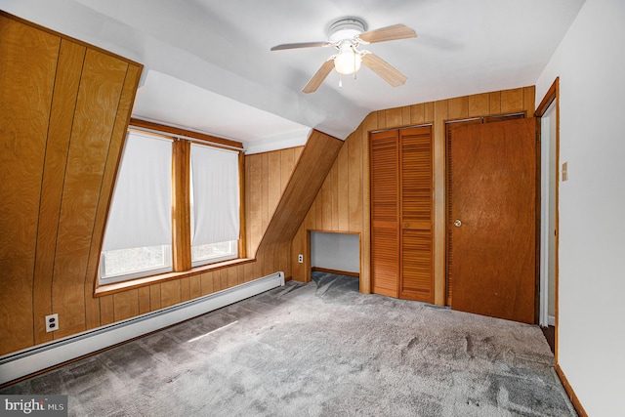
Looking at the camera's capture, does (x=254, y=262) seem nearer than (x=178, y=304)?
No

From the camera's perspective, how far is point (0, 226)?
1664 millimetres

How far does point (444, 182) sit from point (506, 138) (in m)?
0.68

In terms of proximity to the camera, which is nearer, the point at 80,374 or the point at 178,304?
the point at 80,374

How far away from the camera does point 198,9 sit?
1.57 m

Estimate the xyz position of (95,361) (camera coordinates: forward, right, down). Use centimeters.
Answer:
(215, -162, 114)

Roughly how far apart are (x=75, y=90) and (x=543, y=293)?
3892mm

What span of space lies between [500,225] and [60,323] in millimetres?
3851

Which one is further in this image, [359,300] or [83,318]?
[359,300]

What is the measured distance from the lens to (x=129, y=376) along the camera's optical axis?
6.44 feet

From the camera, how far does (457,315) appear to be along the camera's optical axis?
9.59ft

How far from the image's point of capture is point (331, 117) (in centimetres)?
305

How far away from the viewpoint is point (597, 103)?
4.70ft

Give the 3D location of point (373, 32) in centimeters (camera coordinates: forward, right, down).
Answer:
(151, 32, -92)

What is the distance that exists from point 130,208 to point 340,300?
241cm

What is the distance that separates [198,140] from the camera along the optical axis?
10.3ft

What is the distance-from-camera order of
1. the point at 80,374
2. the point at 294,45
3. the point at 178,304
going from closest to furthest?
the point at 294,45 < the point at 80,374 < the point at 178,304

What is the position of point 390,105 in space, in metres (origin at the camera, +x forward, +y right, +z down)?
(3.29, 0.89, -1.17)

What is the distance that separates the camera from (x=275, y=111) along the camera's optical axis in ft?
8.27

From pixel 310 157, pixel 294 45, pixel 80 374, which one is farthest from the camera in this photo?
pixel 310 157

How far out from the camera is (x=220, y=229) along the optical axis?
3480 mm

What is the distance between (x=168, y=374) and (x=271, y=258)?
2121 mm

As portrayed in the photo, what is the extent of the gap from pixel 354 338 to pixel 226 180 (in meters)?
2.30
